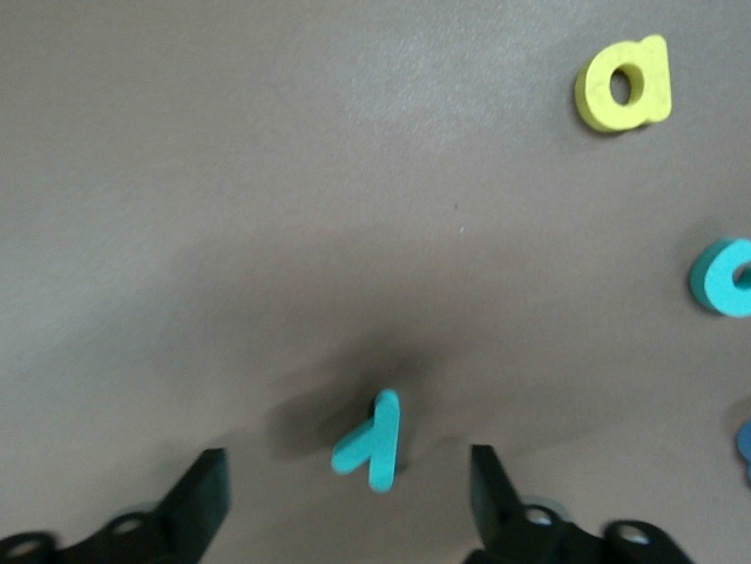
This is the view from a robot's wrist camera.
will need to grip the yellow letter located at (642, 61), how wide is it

The yellow letter located at (642, 61): about 2.7 centimeters.

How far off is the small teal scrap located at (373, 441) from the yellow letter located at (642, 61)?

Approximately 14.6 centimeters.

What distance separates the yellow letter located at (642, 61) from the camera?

Roughly 13.4 centimeters.

